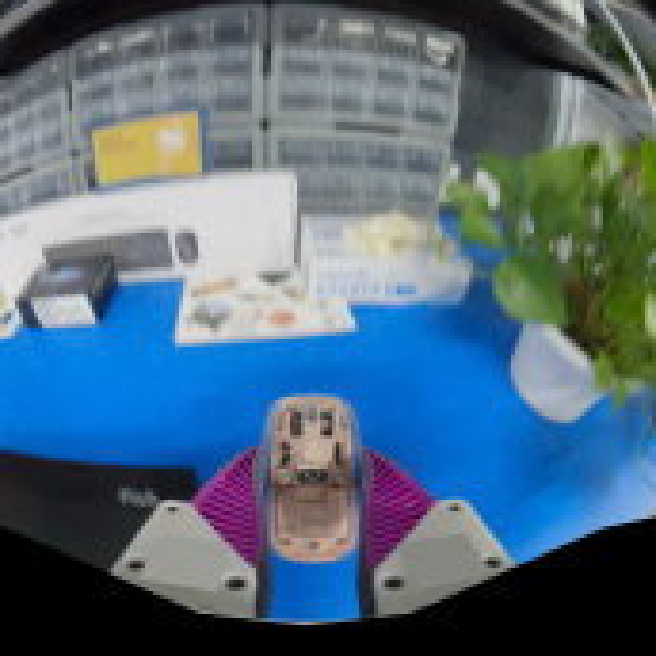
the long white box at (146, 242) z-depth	395 millimeters
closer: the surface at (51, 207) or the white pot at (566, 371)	the white pot at (566, 371)
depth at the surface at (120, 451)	245 millimeters
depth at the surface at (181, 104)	339 millimeters
